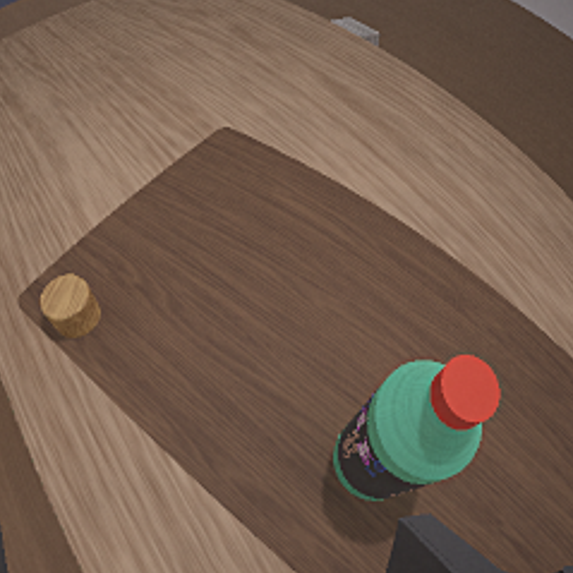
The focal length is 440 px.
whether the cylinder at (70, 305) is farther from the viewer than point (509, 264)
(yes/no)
No

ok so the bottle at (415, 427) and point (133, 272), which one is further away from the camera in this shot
Point (133, 272)

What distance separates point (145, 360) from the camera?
33 cm

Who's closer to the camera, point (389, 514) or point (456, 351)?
Point (389, 514)

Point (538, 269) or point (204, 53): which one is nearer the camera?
Point (538, 269)

